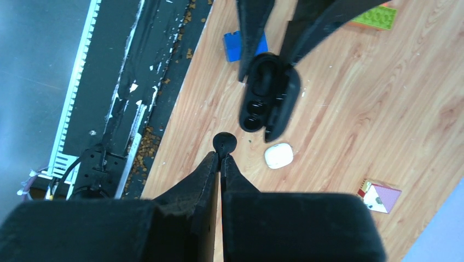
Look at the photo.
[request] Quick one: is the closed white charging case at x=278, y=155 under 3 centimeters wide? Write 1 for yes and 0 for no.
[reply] 0
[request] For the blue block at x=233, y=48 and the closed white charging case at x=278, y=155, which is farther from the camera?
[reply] It would be the closed white charging case.
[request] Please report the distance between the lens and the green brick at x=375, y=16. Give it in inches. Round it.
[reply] It's roughly 15 inches from the lens.
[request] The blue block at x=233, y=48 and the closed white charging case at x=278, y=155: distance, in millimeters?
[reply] That's roughly 213 millimeters.
